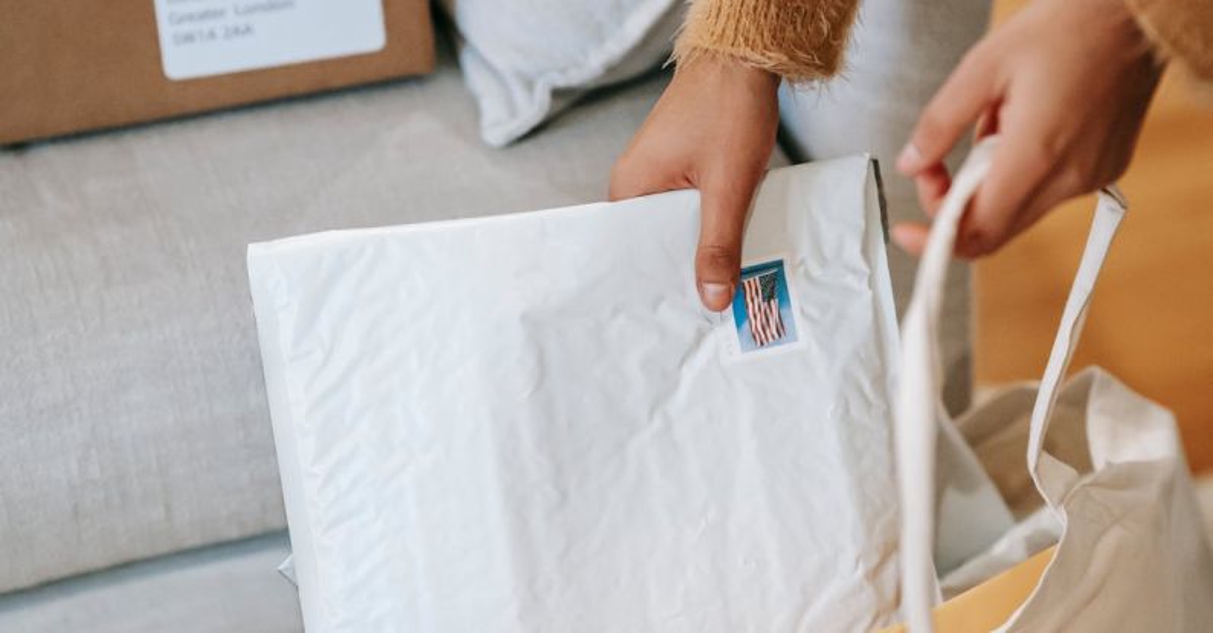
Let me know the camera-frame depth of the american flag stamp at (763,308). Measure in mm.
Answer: 478 millimeters.
